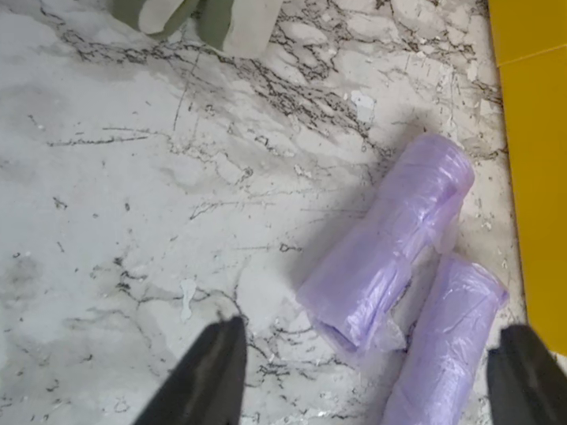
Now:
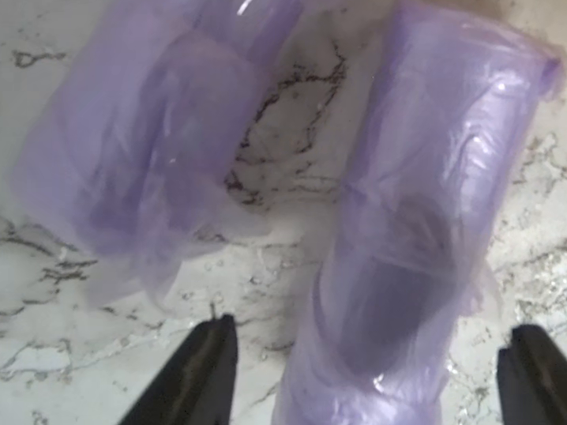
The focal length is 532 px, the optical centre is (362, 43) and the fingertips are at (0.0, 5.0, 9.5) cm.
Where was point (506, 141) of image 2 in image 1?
[488, 320]
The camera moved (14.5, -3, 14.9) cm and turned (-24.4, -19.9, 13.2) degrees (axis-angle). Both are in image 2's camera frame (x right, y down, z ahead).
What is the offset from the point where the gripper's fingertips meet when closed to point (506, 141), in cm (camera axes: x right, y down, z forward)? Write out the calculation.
Same point in image 1: (488, 320)
Lens distortion: small
Without the rotation = (488, 320) rotated by (24.4, 19.9, -13.2) degrees = (723, 36)
Disparity in x = 723 - 506 = 217 px
Pixels from centre = 723 - 362 = 361 px
Depth = (focal length * move right - pixels from centre * move ahead) / disparity = (532 * 14.5 - 361 * 14.9) / 217 = (7714 - 5378.9) / 217 = 2335.1 / 217 = 10.8 cm
Right of the camera ≈ 2.9 cm
Down from the camera ≈ 1.8 cm
Offset = (right, down, depth) - fingertips = (2.9, 1.8, 10.8) - (0.0, 5.0, 9.5) = (2.9, -3.2, 1.3) cm
Would closing now pinch that exact spot? no
